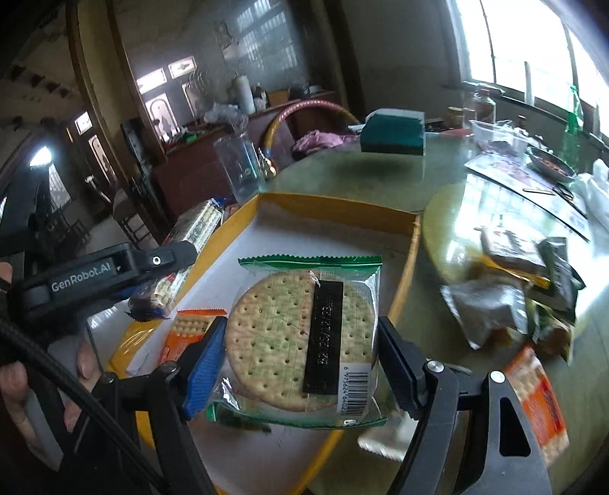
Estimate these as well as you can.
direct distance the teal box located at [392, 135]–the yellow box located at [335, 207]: 268 millimeters
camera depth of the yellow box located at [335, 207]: 274 millimeters
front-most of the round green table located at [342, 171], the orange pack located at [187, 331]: the orange pack
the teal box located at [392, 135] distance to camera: 403 millimeters
